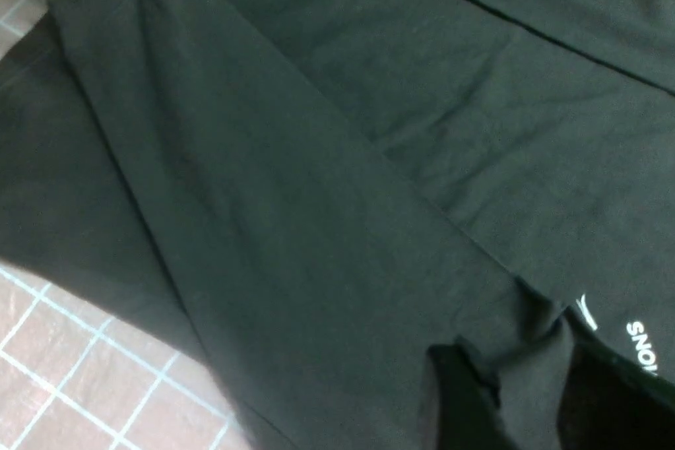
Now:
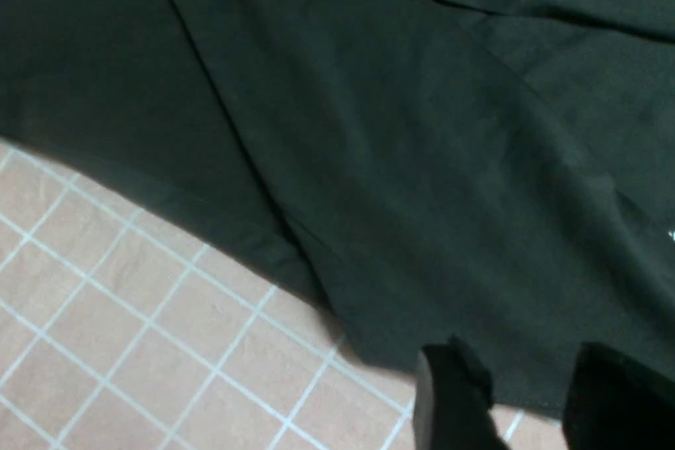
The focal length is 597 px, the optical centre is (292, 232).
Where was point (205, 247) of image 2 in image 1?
[176, 354]
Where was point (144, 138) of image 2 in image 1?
[115, 246]
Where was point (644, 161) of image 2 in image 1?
[599, 254]
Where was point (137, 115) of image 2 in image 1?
[108, 223]
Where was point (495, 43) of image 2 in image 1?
[450, 144]
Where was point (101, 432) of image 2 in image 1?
out of view
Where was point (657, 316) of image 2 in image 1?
hidden
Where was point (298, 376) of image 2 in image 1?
out of view
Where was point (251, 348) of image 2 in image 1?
out of view
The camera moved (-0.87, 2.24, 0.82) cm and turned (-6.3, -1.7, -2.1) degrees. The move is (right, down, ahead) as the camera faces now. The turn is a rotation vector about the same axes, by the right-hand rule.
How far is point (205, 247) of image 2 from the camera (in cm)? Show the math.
Match in image 1: (176, 354)
Lens distortion: small
With the camera's turn undone = (176, 354) rotated by (6.3, 1.7, 2.1) degrees = (193, 283)
Parallax in y = 283 - 247 = 36 px
Pixels from centre = 283 - 232 = 51 px
Depth = (focal length × move down - pixels from centre × move ahead) / parallax = (597 × 2.24 - 51 × 0.82) / 36 = (1337.28 - 41.82) / 36 = 1295.46 / 36 = 36.0 cm
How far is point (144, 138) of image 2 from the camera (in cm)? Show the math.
Match in image 1: (115, 246)
Lens distortion: small
With the camera's turn undone = (115, 246) rotated by (6.3, 1.7, 2.1) degrees = (134, 174)
Parallax in y = 174 - 138 = 36 px
Pixels from centre = 174 - 232 = -58 px
Depth = (focal length × move down - pixels from centre × move ahead) / parallax = (597 × 2.24 - (-58) × 0.82) / 36 = (1337.28 - (-47.56)) / 36 = 1384.84 / 36 = 38.5 cm
